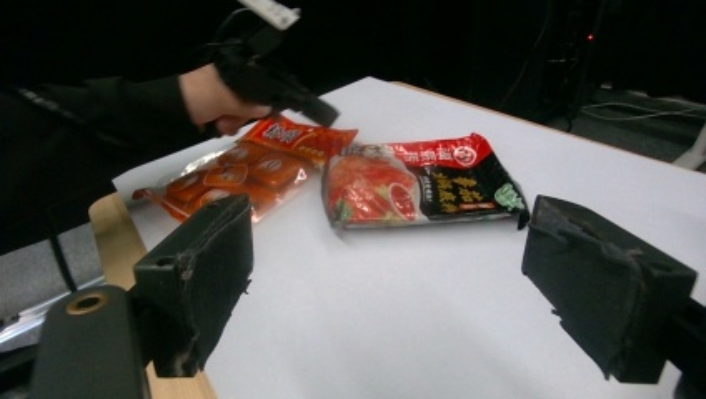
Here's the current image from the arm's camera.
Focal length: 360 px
- Please report the distance between the lens and pixel (676, 163).
- 135.1 cm
- How far into the scene is pixel (520, 115), counting from the camera?
- 163.1 cm
- Can you tell how far pixel (97, 55) is from the camera?
- 92.5 cm
